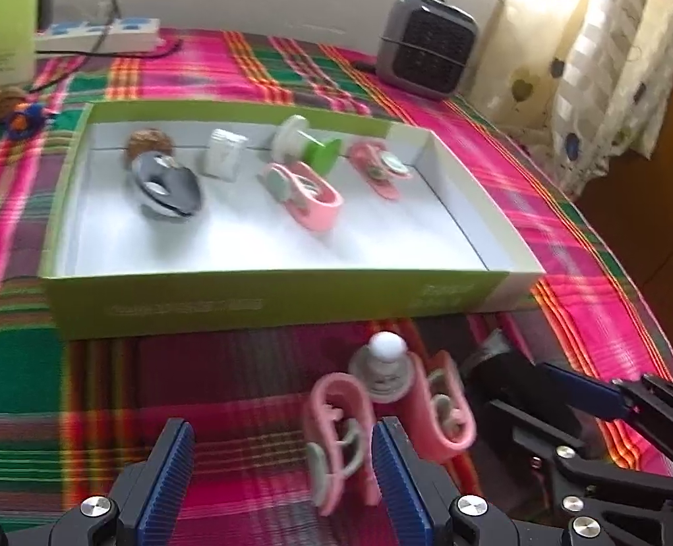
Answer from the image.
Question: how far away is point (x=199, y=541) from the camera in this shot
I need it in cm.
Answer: 10.3

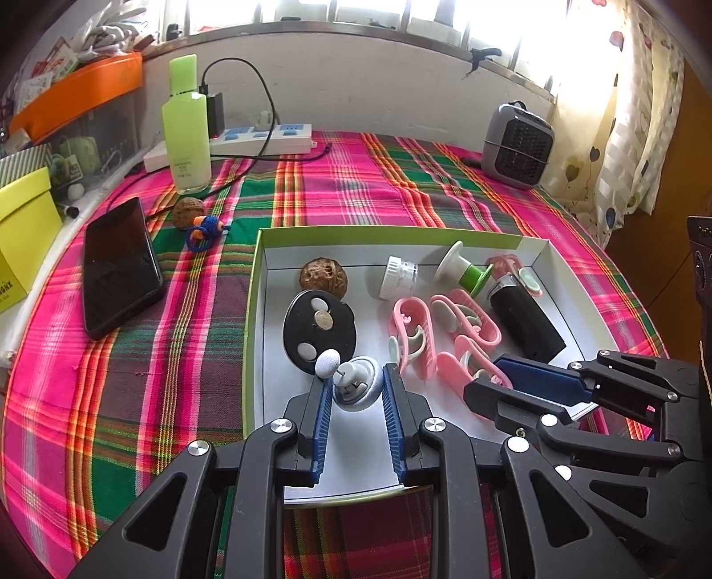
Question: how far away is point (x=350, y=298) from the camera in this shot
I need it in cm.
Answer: 17.4

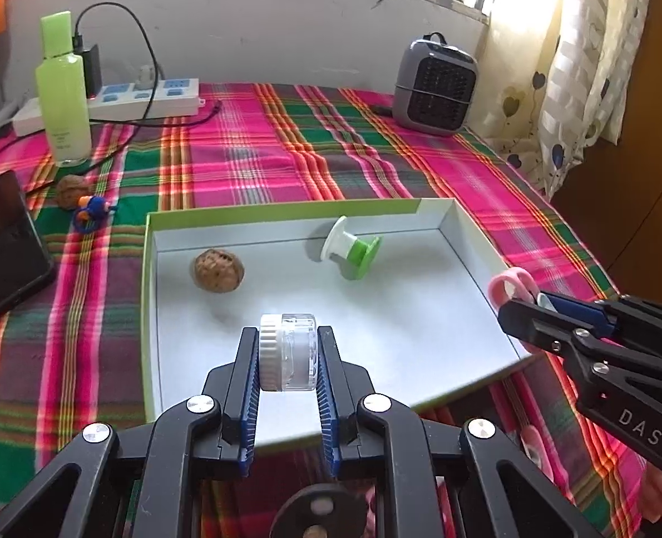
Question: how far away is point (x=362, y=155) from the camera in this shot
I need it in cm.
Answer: 36.5

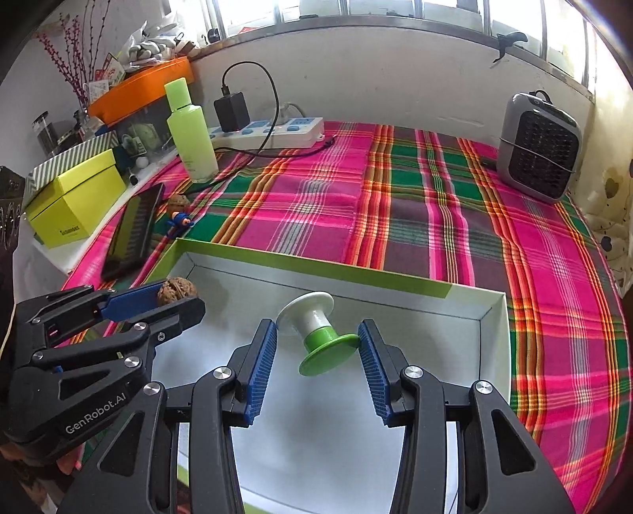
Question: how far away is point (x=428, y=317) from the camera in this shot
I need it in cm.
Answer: 14.7

